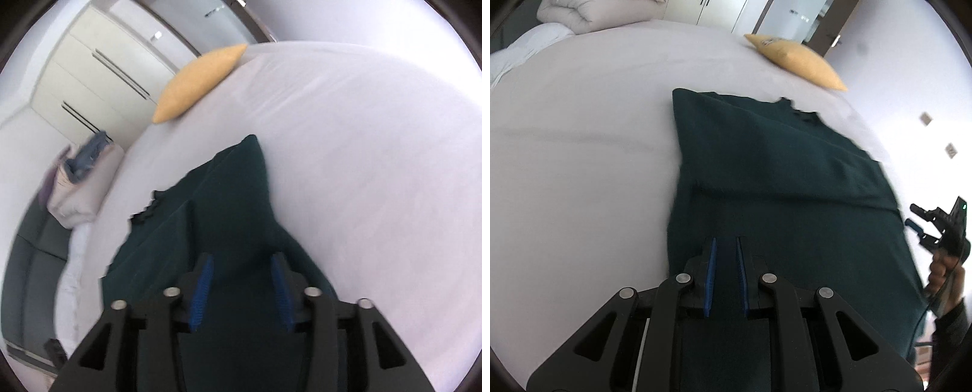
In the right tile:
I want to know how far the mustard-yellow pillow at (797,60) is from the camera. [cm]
About 57.8 centimetres.
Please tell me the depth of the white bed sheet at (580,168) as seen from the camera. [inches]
I'd say 5.5 inches.
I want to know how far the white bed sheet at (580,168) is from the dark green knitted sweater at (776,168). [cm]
Best guess: 20.5 centimetres.
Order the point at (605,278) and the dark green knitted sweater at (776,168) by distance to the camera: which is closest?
The closer one is the point at (605,278).
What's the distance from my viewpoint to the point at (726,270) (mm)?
Looks like 131 millimetres.
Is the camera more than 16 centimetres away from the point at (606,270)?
Nope
